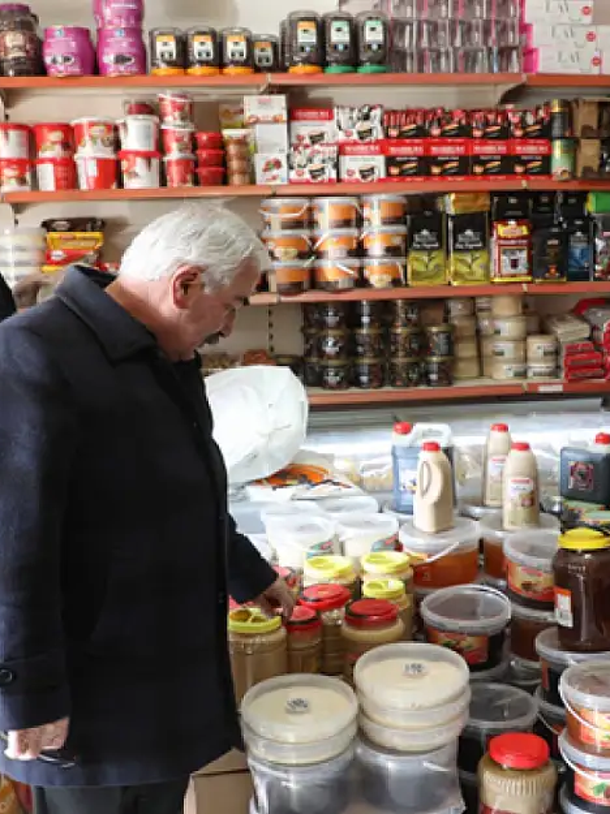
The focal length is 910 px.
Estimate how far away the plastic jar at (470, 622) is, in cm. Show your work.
Opposite edges: (419, 615), (511, 615)
Actual size ≈ 20.7 cm
Size in the image = 511 - 419 = 92 px
Depth = focal length × actual size / size in the image = 910 × 20.7 / 92 = 204.8 cm
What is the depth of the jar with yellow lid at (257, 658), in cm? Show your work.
Opposite edges: (232, 609), (240, 700)
Actual size ≈ 18.8 cm
Size in the image = √((240 - 232)² + (700 - 609)²) = 91 px
Depth = focal length × actual size / size in the image = 910 × 18.8 / 91 = 188.0 cm
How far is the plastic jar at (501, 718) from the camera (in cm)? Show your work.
Opposite edges: (474, 682), (473, 773)
Actual size ≈ 19.3 cm
Size in the image = √((474 - 473)² + (773 - 682)²) = 91 px
Depth = focal length × actual size / size in the image = 910 × 19.3 / 91 = 193.0 cm
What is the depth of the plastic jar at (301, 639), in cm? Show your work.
Opposite edges: (302, 604), (305, 673)
Actual size ≈ 14.4 cm
Size in the image = √((305 - 302)² + (673 - 604)²) = 69 px
Depth = focal length × actual size / size in the image = 910 × 14.4 / 69 = 189.9 cm
